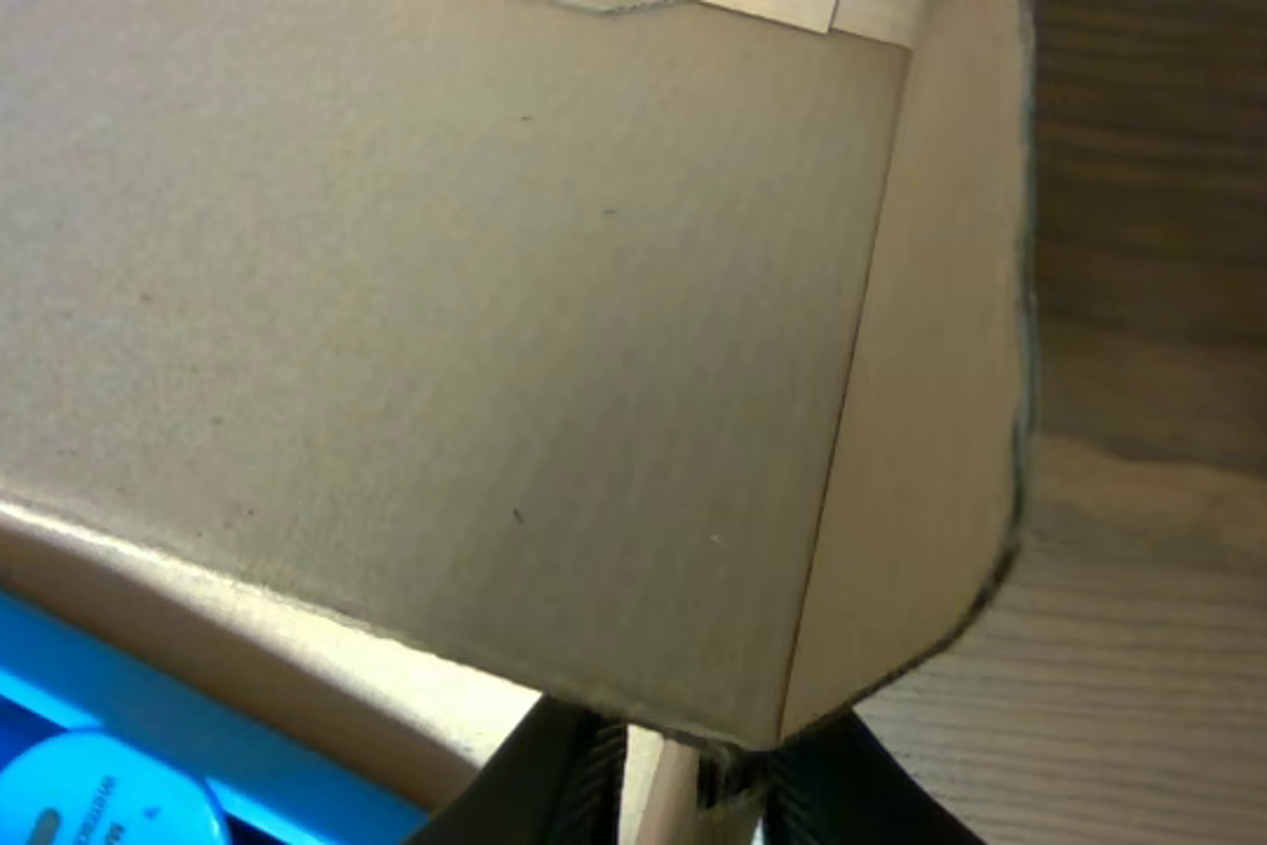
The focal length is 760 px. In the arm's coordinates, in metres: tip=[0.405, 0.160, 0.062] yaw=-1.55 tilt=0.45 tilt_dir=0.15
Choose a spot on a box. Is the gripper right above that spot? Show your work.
Box: at (486, 306)
Where the gripper would land: (683, 698)
Gap right in the picture ≈ -0.028 m
Gap up in the picture ≈ 0.051 m
Picture right, in the arm's axes = (cos(yaw), sin(yaw)) = (cos(-1.55), sin(-1.55)) = (0.021, -1.000)
Picture up, in the arm's axes = (-sin(yaw), cos(yaw)) = (1.000, 0.021)
Move = gap right × picture right + gap up × picture up = -0.028 × (0.021, -1.000) + 0.051 × (1.000, 0.021) = (0.050, 0.029) m
Target = tip + move = (0.405, 0.160) + (0.050, 0.029) = (0.455, 0.189) m
Length of the move = √(0.050² + 0.029²) = 0.058 m
Lined up (within 0.02 m)? 0.058 ≥ 0.02, so no
